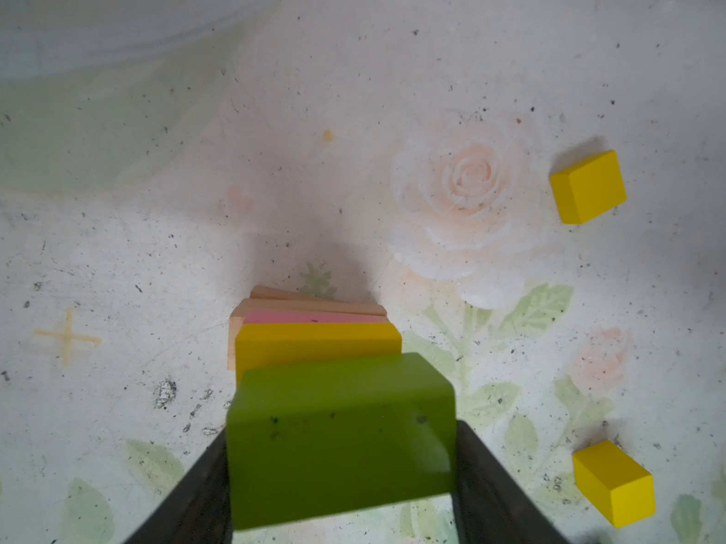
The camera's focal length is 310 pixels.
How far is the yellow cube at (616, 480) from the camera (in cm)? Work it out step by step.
Real size ≈ 3.9 cm
Endpoints: (593, 504), (635, 462)
Size in the image = √((635 − 593)² + (504 − 462)²) = 59 px
Depth = focal length × real size ÷ size in the image = 310 × 3.9 ÷ 59 = 20.5 cm
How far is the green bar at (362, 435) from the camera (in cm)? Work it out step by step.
Real size ≈ 6.0 cm
Endpoints: (227, 451), (455, 425)
Size in the image = √((455 − 227)² + (451 − 425)²) = 229 px
Depth = focal length × real size ÷ size in the image = 310 × 6.0 ÷ 229 = 8.1 cm
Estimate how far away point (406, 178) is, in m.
0.179
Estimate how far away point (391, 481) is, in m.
0.082
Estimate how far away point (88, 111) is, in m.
0.157
